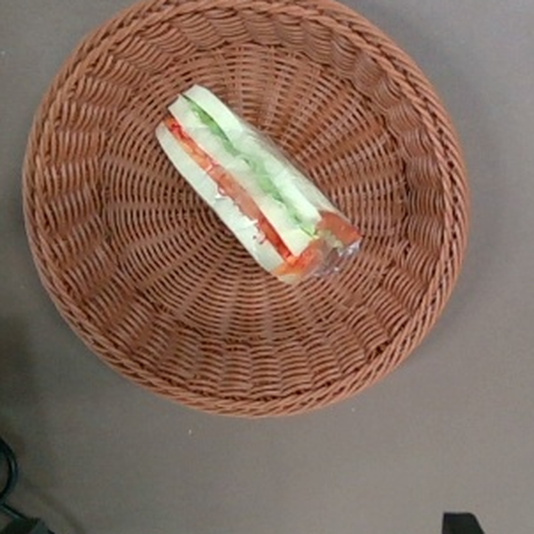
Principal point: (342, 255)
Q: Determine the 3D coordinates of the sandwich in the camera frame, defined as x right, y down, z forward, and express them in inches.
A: -1.2, -0.6, 14.9
